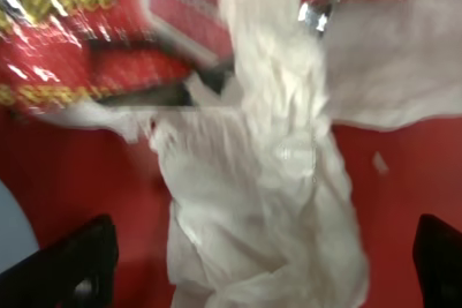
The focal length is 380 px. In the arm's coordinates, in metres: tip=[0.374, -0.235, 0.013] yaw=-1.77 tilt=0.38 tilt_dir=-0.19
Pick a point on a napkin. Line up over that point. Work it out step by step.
Napkin: at (263, 204)
Going straight down, the gripper lands at: (265, 225)
Offset right in the image ≈ 0.000 m
Offset up in the image ≈ 0.005 m
Image right, in the arm's axes = (cos(yaw), sin(yaw)) = (cos(-1.77), sin(-1.77)) = (-0.198, -0.980)
Image up, in the arm's axes = (-sin(yaw), cos(yaw)) = (0.980, -0.198)
Move = offset right × image right + offset up × image up = 0.000 × (-0.198, -0.980) + 0.005 × (0.980, -0.198) = (0.005, -0.001) m
Goal = tip + move = (0.374, -0.235) + (0.005, -0.001) = (0.379, -0.236) m
Distance to move = √(0.005² + (-0.001)²) = 0.005 m
Lined up before the move (within 0.02 m)? 0.005 < 0.02, so yes
